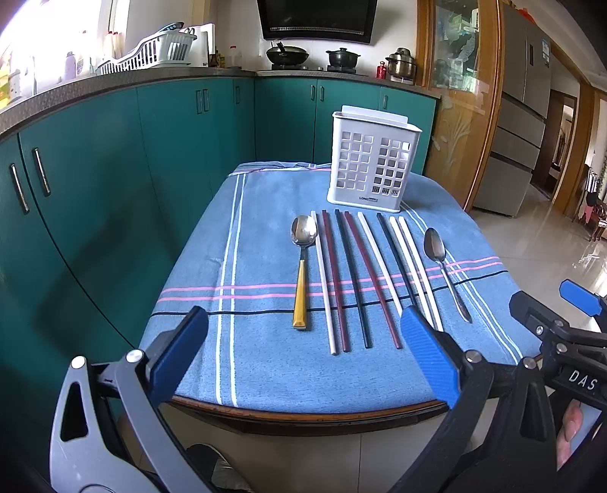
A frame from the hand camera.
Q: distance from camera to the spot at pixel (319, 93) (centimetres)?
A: 129.8 centimetres.
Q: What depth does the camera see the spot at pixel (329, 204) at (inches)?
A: 16.0 inches.
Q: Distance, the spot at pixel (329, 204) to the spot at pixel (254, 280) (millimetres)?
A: 208 millimetres.
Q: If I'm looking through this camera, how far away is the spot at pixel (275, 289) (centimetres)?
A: 25.4 centimetres.
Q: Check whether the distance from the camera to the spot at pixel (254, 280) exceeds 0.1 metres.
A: Yep.
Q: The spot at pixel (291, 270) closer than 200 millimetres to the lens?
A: Nope.
